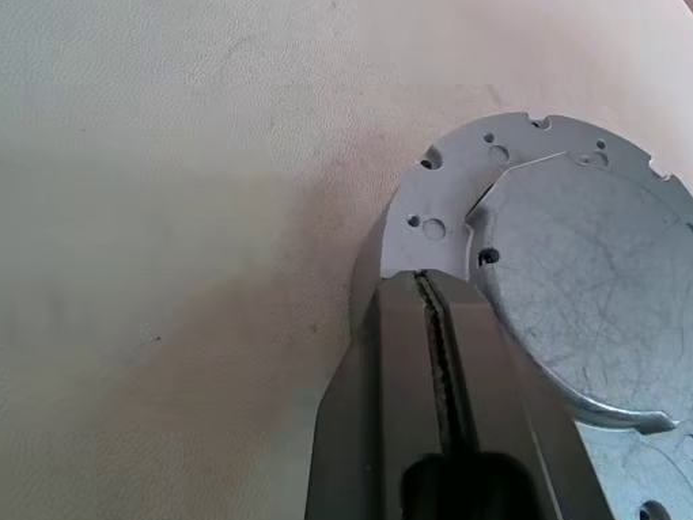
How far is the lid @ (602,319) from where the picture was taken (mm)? 105
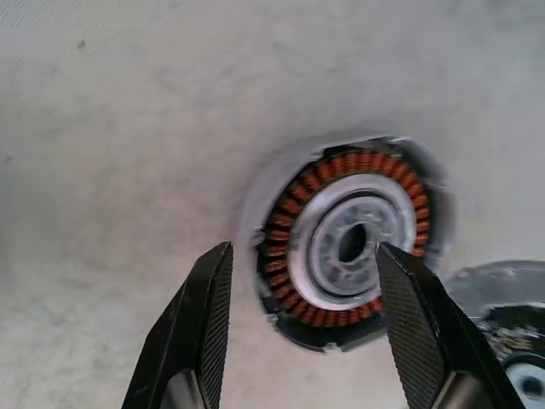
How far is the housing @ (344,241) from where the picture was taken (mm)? 135
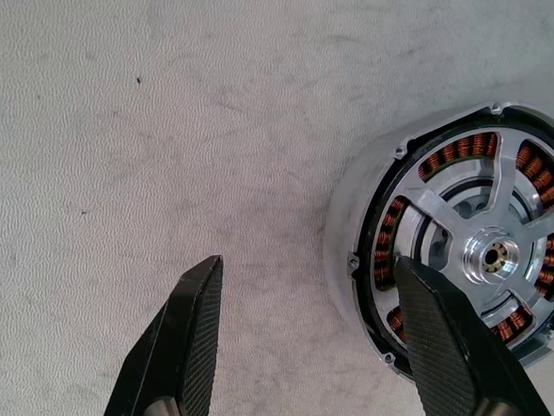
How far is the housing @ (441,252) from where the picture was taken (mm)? 116
